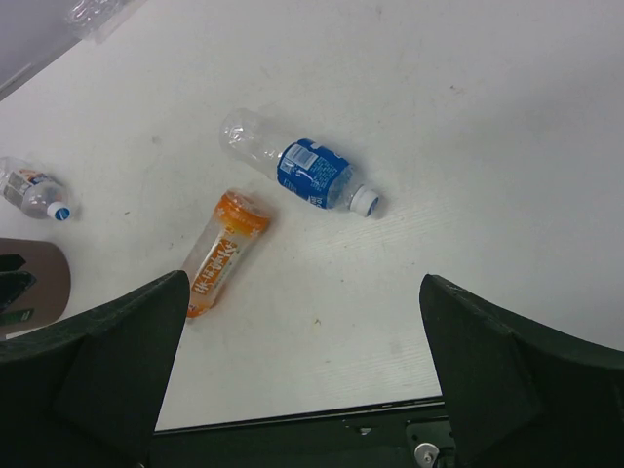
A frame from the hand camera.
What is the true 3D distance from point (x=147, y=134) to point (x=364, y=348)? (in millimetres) The real-world distance between point (x=147, y=134) and point (x=364, y=348) is approximately 471 mm.
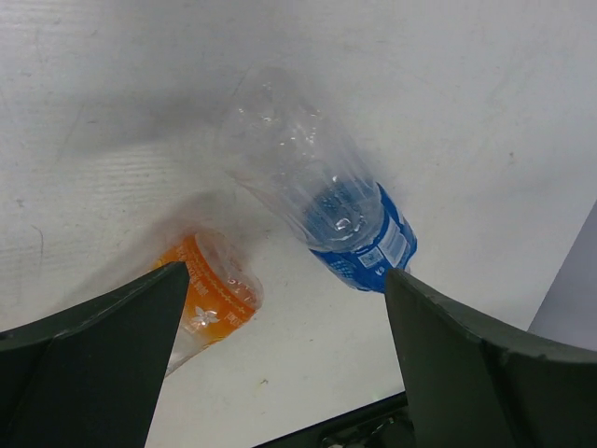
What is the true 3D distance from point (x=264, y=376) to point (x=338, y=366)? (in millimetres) The real-world distance between point (x=264, y=376) and point (x=338, y=366) is approximately 86 mm.
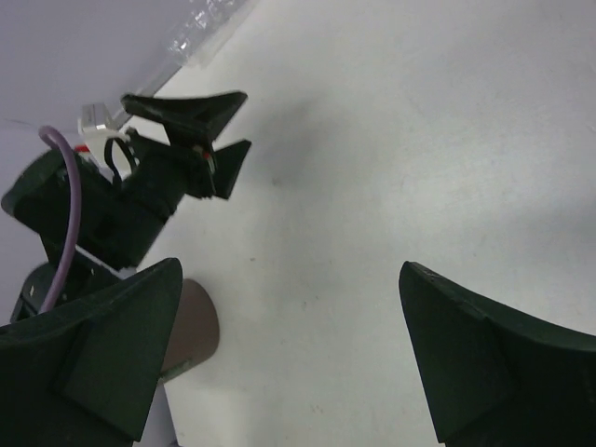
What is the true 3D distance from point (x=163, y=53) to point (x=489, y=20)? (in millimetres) The real-world distance between point (x=163, y=53) and point (x=489, y=20) is approximately 518 mm.
